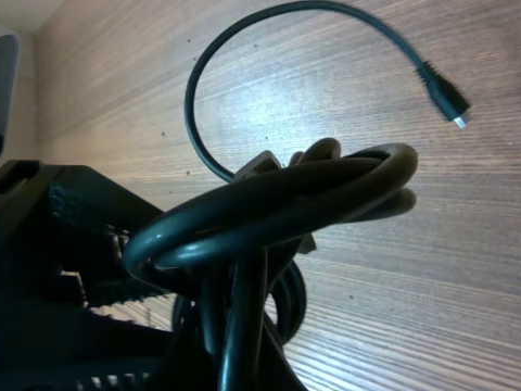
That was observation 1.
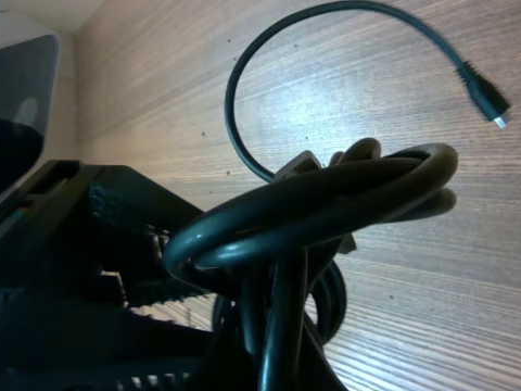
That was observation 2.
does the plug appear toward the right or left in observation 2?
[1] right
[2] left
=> 1
